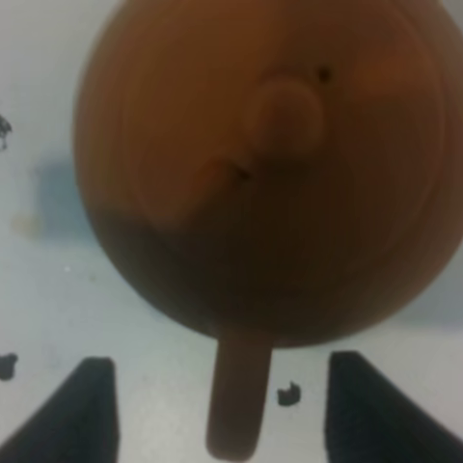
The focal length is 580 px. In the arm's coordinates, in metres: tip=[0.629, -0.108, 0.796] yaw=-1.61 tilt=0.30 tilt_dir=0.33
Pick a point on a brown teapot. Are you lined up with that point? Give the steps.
Brown teapot: at (282, 174)
Spot straight below the gripper: (216, 383)
Gap right in the image ≈ 0.012 m
Gap up in the image ≈ 0.043 m
Image right, in the arm's axes = (cos(yaw), sin(yaw)) = (cos(-1.61), sin(-1.61)) = (-0.039, -0.999)
Image up, in the arm's axes = (-sin(yaw), cos(yaw)) = (0.999, -0.039)
Move = gap right × image right + gap up × image up = 0.012 × (-0.039, -0.999) + 0.043 × (0.999, -0.039) = (0.042, -0.014) m
Target = tip + move = (0.629, -0.108) + (0.042, -0.014) = (0.671, -0.122) m
Distance to move = √(0.042² + (-0.014)²) = 0.044 m
Lined up (within 0.02 m)? 0.044 ≥ 0.02, so no
